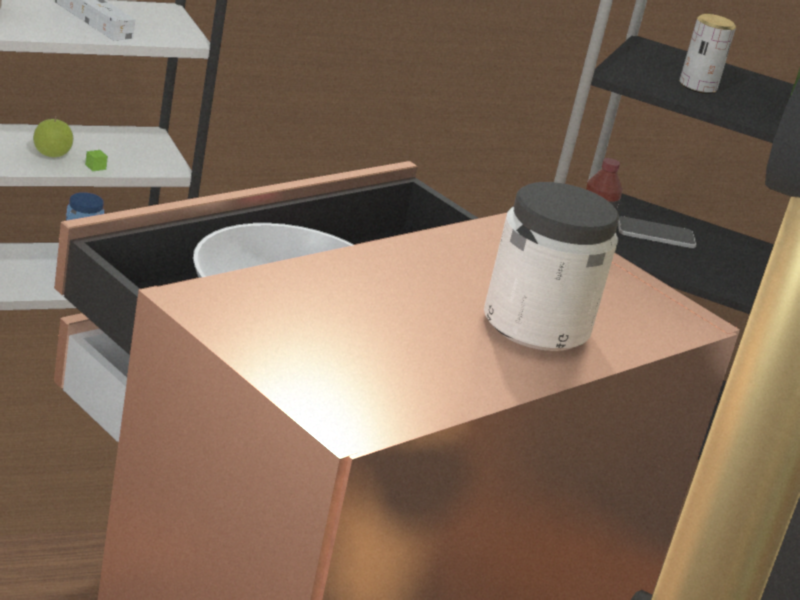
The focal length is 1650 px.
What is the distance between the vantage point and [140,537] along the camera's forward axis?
125.6cm

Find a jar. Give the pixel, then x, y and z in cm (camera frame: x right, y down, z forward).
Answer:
(552, 266), at (11.0, -2.4, 119.2)

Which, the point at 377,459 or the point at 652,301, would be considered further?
the point at 652,301

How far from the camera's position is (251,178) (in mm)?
3675

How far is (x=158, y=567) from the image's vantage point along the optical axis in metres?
1.245

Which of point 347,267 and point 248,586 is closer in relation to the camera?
point 248,586

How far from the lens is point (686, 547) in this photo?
110.9cm

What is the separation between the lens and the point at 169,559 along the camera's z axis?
123.0cm

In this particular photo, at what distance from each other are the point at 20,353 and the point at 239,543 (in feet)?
5.862

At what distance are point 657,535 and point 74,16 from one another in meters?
1.822

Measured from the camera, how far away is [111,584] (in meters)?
1.303

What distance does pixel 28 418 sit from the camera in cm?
268.7

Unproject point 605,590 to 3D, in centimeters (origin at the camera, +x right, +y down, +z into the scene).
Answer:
(17.2, 24.3, 137.7)

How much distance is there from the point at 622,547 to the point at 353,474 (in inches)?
14.87

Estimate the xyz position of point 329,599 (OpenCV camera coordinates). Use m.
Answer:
(-0.048, 0.203, 1.113)

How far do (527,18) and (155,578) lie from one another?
4.050 m

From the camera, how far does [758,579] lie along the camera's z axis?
1.105 metres
